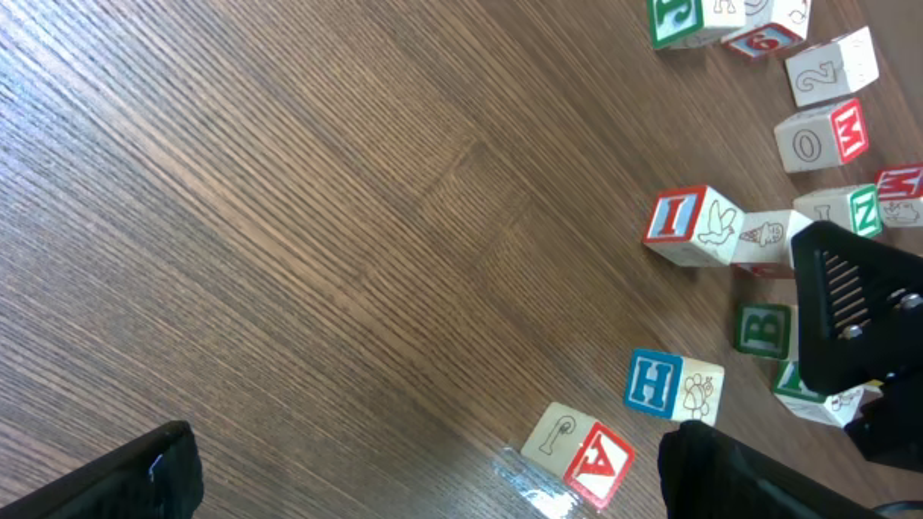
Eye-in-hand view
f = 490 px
Question: teleop check: sideways distance from claw to the green-lettered cube at (765, 325)? In mm, please. No need to be exact. Just the number. Positive means right.
Answer: +180

Question: What advance is still needed to bring the fingertips level with the green-lettered cube at (765, 325)? In mm, please. No need to be exact. Just the number.
Answer: 158

